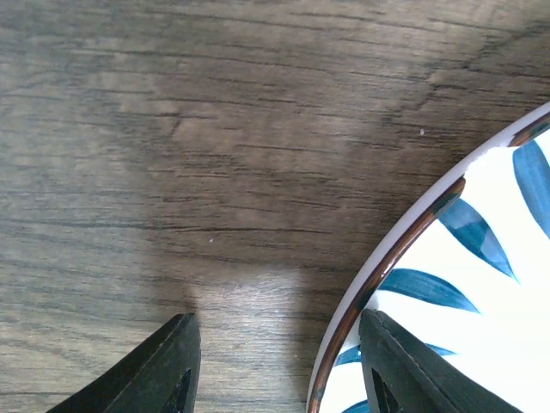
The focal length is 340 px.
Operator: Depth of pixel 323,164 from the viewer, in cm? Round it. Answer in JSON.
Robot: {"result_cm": 9}
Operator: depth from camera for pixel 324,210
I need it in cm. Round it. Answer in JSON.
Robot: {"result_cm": 9}
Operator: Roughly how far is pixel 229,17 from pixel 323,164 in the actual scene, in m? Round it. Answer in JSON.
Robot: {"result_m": 0.04}
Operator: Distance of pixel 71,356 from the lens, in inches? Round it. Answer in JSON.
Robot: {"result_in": 4}
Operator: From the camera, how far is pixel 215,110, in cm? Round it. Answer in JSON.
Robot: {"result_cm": 8}
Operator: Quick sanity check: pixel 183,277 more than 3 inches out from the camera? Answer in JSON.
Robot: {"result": true}
